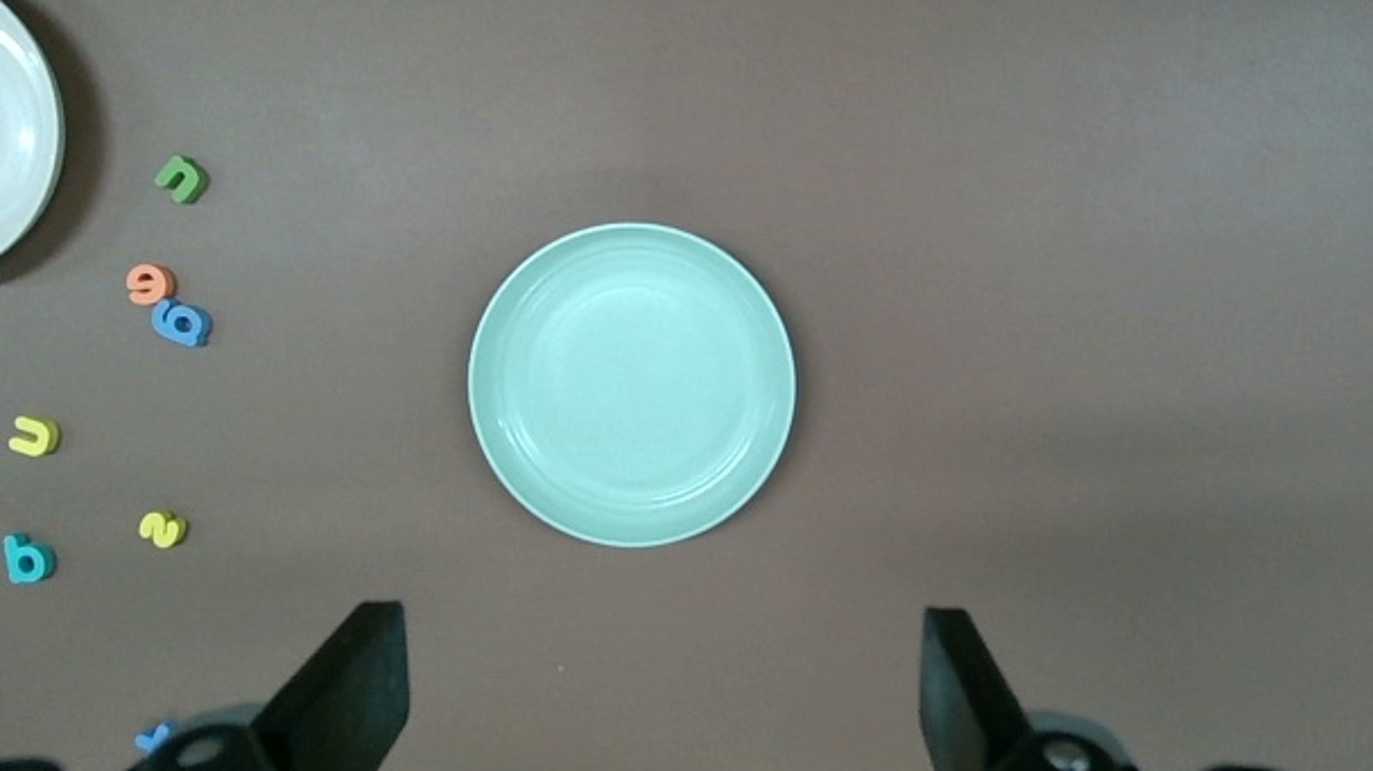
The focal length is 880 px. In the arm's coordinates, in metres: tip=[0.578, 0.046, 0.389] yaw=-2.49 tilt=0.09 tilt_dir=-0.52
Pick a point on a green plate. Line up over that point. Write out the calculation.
Green plate: at (634, 385)
Spot straight below the gripper: (728, 383)
Offset right in the image ~ -0.059 m
Offset up in the image ~ 0.000 m
Image right, in the arm's axes = (cos(yaw), sin(yaw)) = (cos(-2.49), sin(-2.49)) = (-0.795, -0.606)
Image up, in the arm's axes = (-sin(yaw), cos(yaw)) = (0.606, -0.795)
Move = offset right * image right + offset up * image up = -0.059 * (-0.795, -0.606) + 0.000 * (0.606, -0.795) = (0.047, 0.036) m
Goal = tip + move = (0.578, 0.046) + (0.047, 0.036) = (0.625, 0.082) m
Distance to move = sqrt(0.047**2 + 0.036**2) = 0.059 m
Lined up before the move (within 0.02 m)? 0.059 >= 0.02, so no
